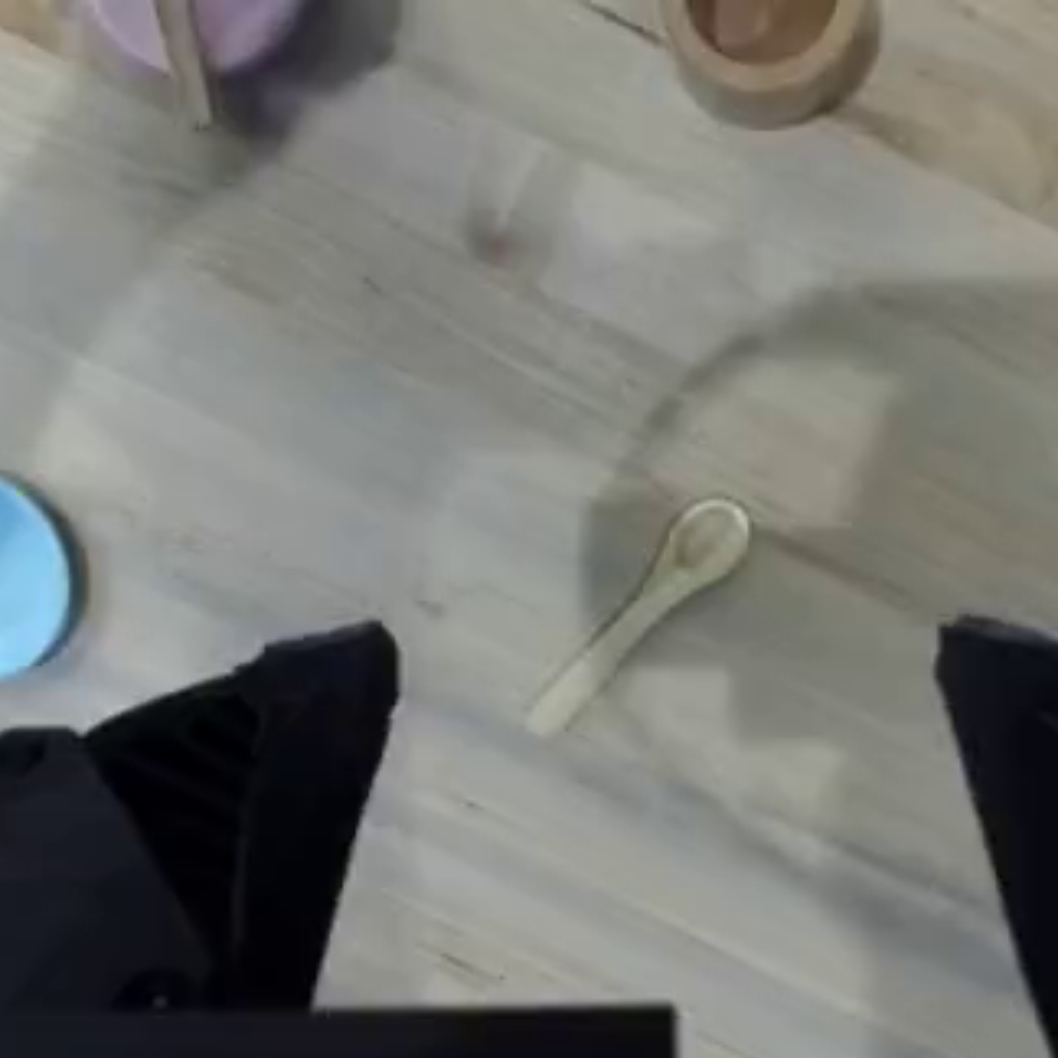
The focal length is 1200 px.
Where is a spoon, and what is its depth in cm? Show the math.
Location: (644, 612)
Endpoints: (526, 709), (743, 506)
Span in the image = √((743 − 526)² + (709 − 506)²) = 297 px
Physical span ≈ 10.9 cm
Depth = focal length × physical span / span in the image = 1200 × 10.9 / 297 = 44.0 cm
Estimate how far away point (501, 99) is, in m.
0.400
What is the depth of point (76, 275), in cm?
42.4
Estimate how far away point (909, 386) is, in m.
0.406
